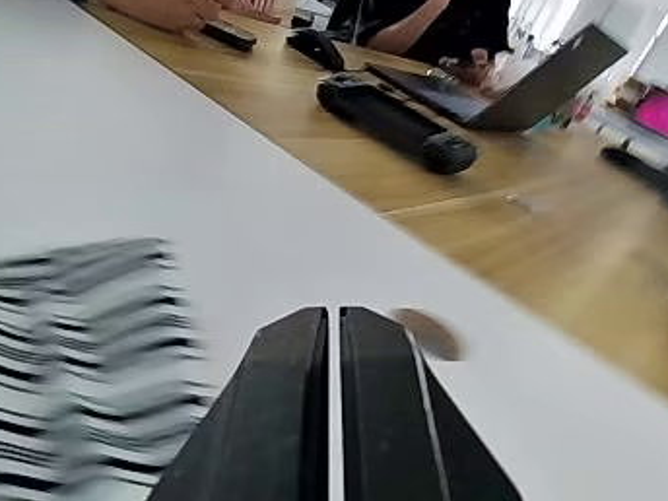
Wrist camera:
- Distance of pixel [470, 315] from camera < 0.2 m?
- no
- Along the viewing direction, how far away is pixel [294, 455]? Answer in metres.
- I'd say 0.063 m.
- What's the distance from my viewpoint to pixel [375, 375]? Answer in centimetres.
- Estimated at 7.4 cm.
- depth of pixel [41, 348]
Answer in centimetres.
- I'd estimate 22.9 cm.
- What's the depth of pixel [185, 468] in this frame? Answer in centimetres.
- The depth is 6.3 cm.
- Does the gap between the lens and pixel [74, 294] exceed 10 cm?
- yes
